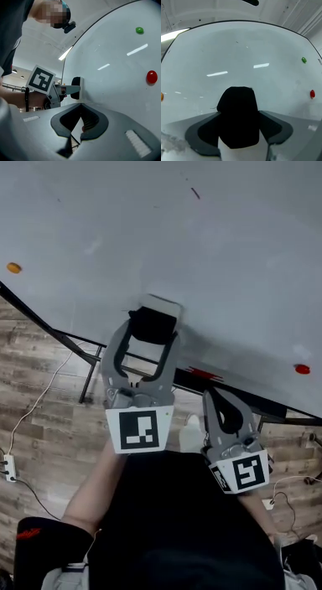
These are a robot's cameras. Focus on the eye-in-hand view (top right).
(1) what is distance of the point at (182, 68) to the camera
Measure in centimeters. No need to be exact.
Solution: About 15 centimeters.
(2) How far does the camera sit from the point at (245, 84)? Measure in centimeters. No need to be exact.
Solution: Somewhere near 15 centimeters.
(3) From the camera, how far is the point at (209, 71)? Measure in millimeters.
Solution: 152 millimeters.
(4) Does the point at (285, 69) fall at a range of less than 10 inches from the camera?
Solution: Yes
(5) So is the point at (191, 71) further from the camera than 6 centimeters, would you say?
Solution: Yes
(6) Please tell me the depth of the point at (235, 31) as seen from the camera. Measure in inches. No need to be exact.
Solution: 9 inches.
